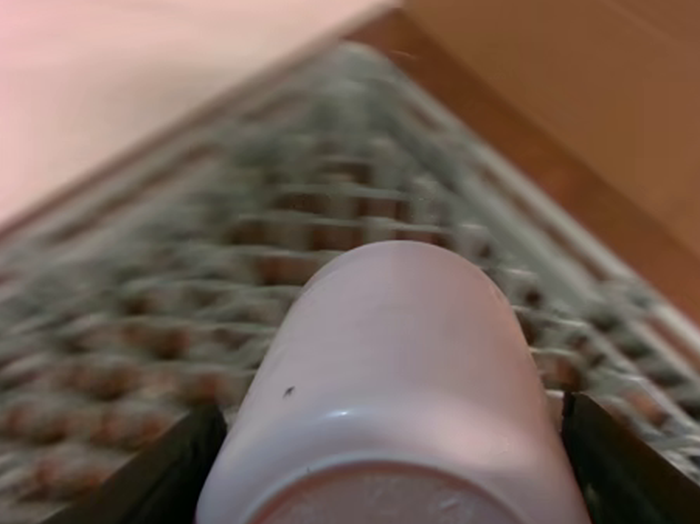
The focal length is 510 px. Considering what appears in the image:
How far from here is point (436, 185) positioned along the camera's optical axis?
0.484 meters

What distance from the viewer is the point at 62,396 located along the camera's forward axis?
425 mm

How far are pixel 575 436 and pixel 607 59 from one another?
1.539 ft

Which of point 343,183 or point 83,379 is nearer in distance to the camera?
point 83,379

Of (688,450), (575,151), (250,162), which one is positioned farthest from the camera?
(575,151)

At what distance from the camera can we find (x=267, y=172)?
49.1 centimetres

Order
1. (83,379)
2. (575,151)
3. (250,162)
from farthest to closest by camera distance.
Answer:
(575,151), (250,162), (83,379)

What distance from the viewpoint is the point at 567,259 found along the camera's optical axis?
39.6 centimetres

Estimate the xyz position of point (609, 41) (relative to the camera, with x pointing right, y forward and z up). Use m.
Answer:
(0.237, 0.441, 0.202)

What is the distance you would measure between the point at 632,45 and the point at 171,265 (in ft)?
1.498

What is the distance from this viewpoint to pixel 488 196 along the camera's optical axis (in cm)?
43.5

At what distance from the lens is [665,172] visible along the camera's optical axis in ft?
1.525

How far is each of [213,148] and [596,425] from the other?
16.08 inches

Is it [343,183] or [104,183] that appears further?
[343,183]

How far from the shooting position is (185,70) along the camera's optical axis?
0.505 meters

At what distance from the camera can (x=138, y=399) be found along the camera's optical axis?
42.1 centimetres

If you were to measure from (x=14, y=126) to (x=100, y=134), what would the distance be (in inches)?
2.79

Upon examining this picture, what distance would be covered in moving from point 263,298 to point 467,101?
0.318 m

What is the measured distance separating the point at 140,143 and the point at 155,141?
1.7 centimetres

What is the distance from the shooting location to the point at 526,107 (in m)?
0.546

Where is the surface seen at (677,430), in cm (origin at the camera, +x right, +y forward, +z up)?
(26.5, 38.8, -13.6)

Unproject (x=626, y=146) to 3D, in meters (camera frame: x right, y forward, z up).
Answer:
(0.276, 0.482, 0.115)

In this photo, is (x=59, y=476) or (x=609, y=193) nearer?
(x=59, y=476)
